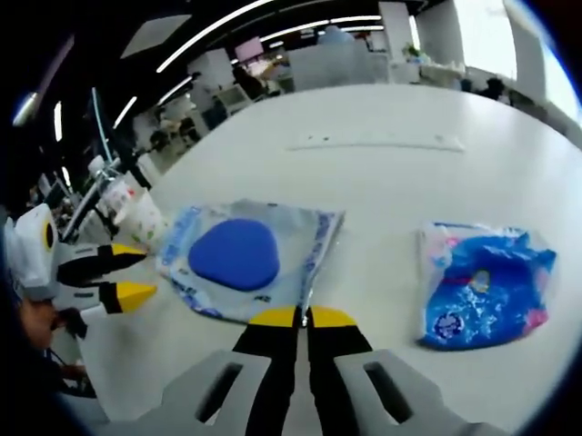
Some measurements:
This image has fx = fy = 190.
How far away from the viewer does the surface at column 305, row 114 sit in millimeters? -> 445
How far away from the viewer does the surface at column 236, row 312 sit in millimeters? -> 136
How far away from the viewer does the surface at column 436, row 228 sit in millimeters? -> 133
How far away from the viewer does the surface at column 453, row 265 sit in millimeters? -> 84
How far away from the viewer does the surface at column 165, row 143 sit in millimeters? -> 4024
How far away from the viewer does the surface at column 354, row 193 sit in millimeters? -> 204
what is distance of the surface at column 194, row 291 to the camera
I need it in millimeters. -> 161
